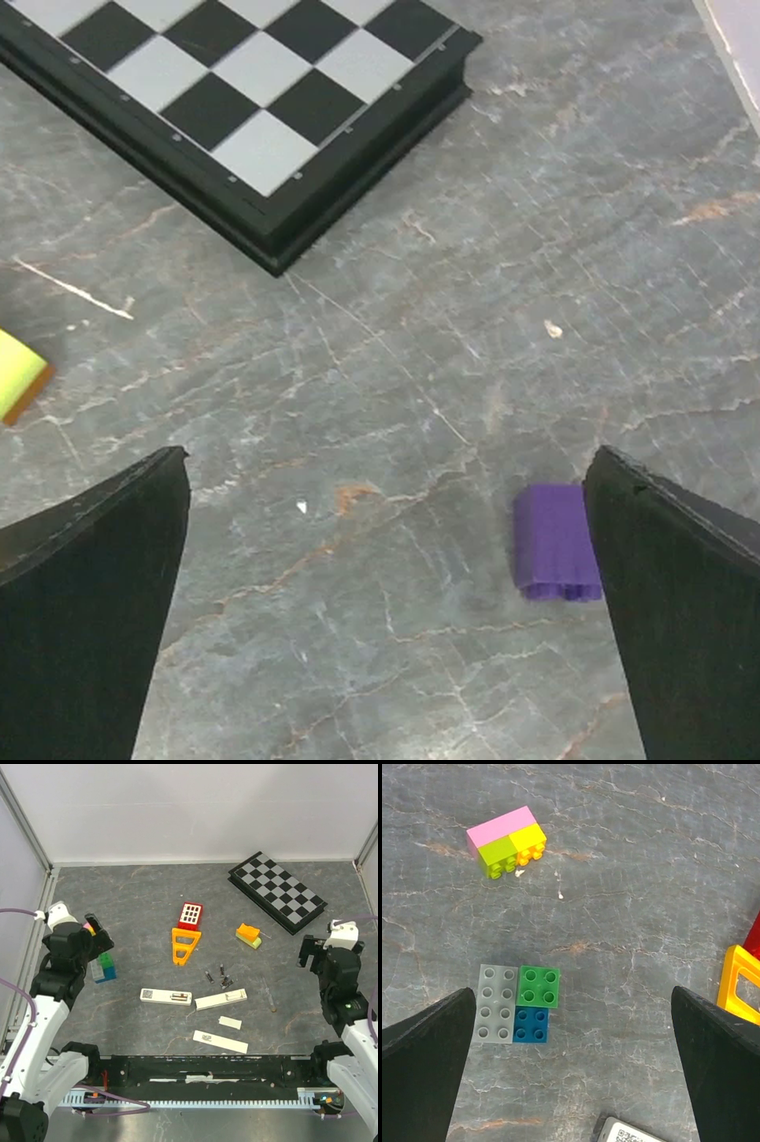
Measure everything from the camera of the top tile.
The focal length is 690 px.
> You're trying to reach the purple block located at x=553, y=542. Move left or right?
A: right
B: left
A
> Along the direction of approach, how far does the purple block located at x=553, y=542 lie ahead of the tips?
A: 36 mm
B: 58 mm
A
